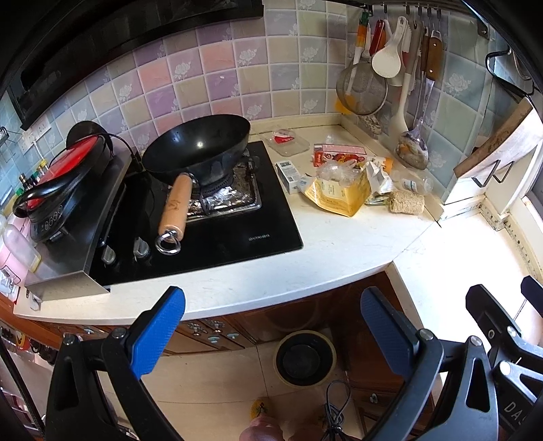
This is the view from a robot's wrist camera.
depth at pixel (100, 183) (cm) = 43.9
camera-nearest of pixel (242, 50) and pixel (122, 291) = pixel (122, 291)
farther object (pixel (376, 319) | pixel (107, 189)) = pixel (107, 189)
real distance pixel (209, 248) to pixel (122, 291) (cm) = 20.6
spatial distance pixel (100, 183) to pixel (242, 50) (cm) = 55.8
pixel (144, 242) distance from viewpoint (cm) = 37.0
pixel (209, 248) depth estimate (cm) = 37.4
